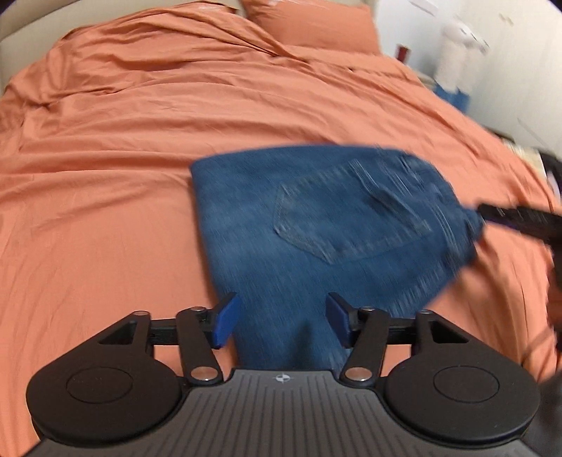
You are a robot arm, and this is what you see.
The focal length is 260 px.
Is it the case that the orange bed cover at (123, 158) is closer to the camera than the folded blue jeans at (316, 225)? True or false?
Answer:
false
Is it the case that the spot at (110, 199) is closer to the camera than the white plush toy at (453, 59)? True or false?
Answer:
true
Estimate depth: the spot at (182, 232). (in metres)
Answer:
0.260 m
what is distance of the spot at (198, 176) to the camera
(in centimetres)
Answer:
28.1 cm
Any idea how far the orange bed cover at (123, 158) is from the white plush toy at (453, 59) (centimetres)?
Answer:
187.0 cm
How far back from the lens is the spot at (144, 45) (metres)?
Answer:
0.516 m
